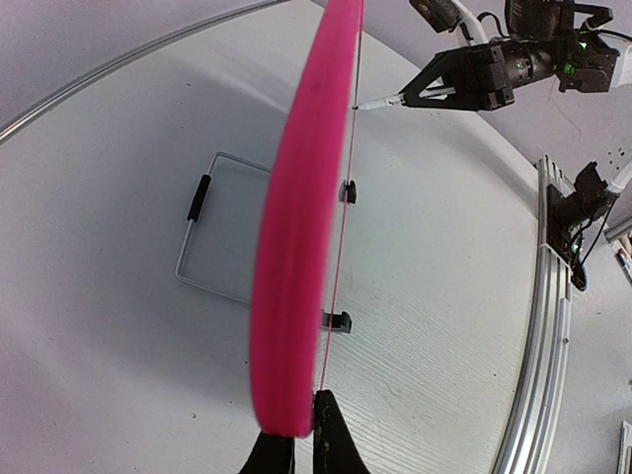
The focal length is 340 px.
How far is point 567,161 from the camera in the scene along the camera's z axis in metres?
0.638

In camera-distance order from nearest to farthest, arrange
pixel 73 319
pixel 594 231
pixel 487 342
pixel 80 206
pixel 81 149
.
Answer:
pixel 73 319, pixel 80 206, pixel 81 149, pixel 487 342, pixel 594 231

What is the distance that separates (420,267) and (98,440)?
38.6 centimetres

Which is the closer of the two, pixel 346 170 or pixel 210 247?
pixel 210 247

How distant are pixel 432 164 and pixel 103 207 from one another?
0.461 meters

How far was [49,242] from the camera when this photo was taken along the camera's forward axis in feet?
0.856

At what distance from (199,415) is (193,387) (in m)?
0.025

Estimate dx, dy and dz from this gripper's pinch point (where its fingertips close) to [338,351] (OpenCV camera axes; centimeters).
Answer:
(2.9, 6.4, 21.7)

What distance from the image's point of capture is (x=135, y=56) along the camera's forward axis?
415 millimetres

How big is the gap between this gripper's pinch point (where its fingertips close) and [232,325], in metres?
0.211

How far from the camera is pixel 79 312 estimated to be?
0.245 m

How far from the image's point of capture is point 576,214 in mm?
514

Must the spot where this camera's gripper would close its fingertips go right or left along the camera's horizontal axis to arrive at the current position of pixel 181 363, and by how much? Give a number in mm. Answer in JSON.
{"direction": "left", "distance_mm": 108}

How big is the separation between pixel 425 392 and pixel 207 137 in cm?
38.1

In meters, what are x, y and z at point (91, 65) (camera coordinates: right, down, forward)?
(-0.313, -0.239, 0.377)

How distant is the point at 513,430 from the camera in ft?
1.047

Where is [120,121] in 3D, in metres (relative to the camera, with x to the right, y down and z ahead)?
(-0.227, -0.133, 0.352)

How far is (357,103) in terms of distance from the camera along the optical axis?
51.2cm

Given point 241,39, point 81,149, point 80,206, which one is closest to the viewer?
point 80,206

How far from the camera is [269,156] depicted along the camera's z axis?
1.303 ft

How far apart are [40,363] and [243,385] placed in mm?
184

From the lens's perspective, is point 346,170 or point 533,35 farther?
point 346,170

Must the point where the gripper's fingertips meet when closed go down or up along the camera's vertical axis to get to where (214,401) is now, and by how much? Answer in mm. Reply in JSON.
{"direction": "down", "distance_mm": 92}

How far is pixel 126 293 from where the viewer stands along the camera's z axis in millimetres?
269

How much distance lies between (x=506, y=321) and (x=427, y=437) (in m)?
0.210

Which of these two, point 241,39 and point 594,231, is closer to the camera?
point 241,39

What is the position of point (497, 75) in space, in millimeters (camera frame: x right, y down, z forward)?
(184, -151, 267)
